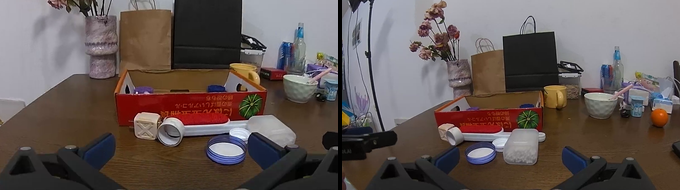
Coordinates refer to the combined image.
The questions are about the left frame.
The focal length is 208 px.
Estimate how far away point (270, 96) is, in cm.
61.4
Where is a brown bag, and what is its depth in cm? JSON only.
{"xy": [145, 39], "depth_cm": 76.8}
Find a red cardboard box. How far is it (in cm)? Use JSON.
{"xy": [192, 107], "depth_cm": 41.6}
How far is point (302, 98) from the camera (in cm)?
55.0
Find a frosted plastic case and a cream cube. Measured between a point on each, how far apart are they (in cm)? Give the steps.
Frosted plastic case: pixel (272, 130), depth ≈ 32.6 cm
Cream cube: pixel (145, 130), depth ≈ 35.8 cm
Offset across the image ≈ 21.9 cm
Depth offset = 35.8 − 32.6 = 3.2 cm
Distance = √(offset across the image² + depth offset²) = √(21.9² + 3.2²) = 22.1 cm
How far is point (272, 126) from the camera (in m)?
0.336
